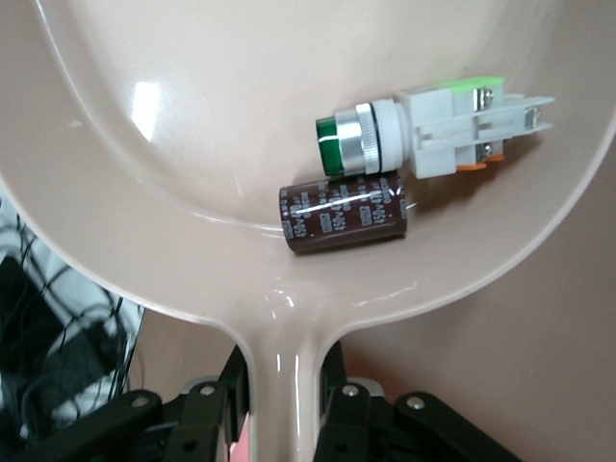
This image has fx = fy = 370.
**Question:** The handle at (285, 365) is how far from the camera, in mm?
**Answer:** 134 mm

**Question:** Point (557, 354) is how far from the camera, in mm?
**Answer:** 371 mm

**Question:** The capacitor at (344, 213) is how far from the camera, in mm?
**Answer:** 165 mm

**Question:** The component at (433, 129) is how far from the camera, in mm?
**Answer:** 142 mm

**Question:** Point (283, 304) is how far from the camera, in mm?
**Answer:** 154 mm

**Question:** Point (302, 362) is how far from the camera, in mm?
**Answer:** 133 mm

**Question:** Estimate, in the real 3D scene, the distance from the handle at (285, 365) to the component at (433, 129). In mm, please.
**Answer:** 104 mm

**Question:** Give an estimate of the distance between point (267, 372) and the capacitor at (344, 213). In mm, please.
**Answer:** 73 mm

